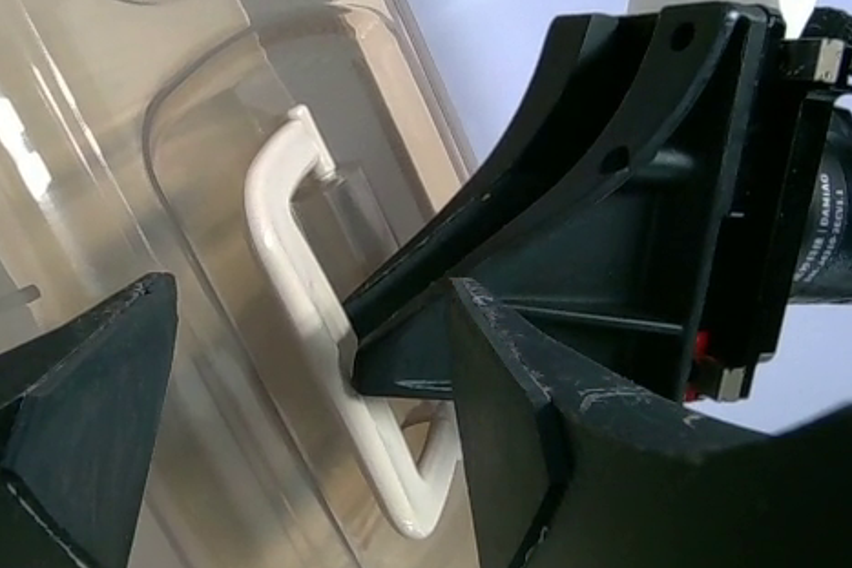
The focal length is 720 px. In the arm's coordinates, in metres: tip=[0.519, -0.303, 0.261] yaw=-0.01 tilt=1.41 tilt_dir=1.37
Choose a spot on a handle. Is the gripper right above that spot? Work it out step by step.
Handle: pixel (294, 241)
Spot straight below the gripper: (209, 319)
Offset right in the image: about 0.016 m
Offset up in the image: about 0.021 m
Image right, in the arm's axes = (cos(yaw), sin(yaw)) = (cos(-0.01), sin(-0.01)) = (1.000, -0.010)
Image up, in the arm's axes = (-sin(yaw), cos(yaw)) = (0.010, 1.000)
Move = offset right * image right + offset up * image up = 0.016 * (1.000, -0.010) + 0.021 * (0.010, 1.000) = (0.016, 0.021) m
Goal = tip + move = (0.519, -0.303) + (0.016, 0.021) = (0.535, -0.282) m
Distance to move = sqrt(0.016^2 + 0.021^2) = 0.026 m
Lined up (within 0.02 m)? 0.026 >= 0.02, so no
